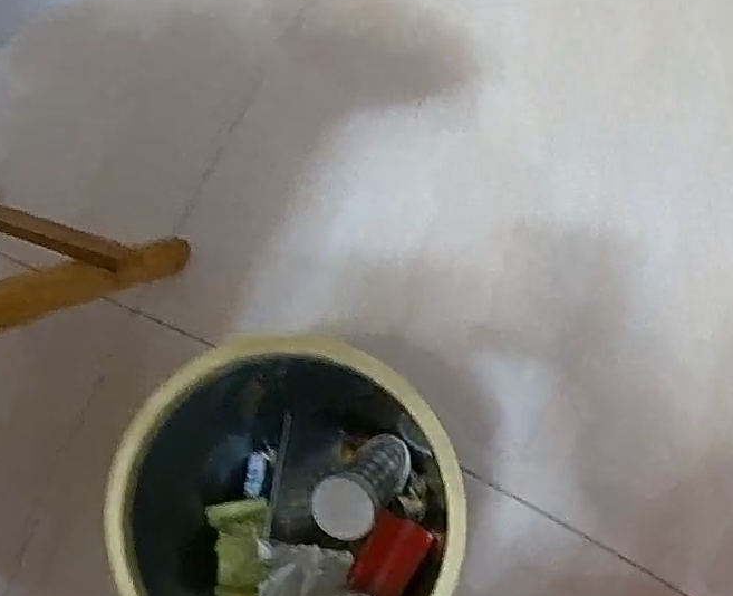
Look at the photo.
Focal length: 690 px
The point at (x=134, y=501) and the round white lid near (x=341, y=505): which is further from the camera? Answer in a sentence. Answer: Comparing the round white lid near (x=341, y=505) and the point at (x=134, y=501), the more distant object is the round white lid near (x=341, y=505).
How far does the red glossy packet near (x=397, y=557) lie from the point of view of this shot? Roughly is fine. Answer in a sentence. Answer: As far as I can tell, the red glossy packet near (x=397, y=557) is 0.56 m from the camera.
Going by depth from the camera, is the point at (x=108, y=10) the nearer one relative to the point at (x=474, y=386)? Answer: nope
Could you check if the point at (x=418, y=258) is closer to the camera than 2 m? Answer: yep
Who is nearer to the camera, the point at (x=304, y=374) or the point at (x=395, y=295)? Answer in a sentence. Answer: In this photo, of the point at (x=304, y=374) and the point at (x=395, y=295), the one closer to the camera is the point at (x=304, y=374).
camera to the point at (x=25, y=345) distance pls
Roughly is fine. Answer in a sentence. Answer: From the lens, the point at (x=25, y=345) is about 0.80 m away.
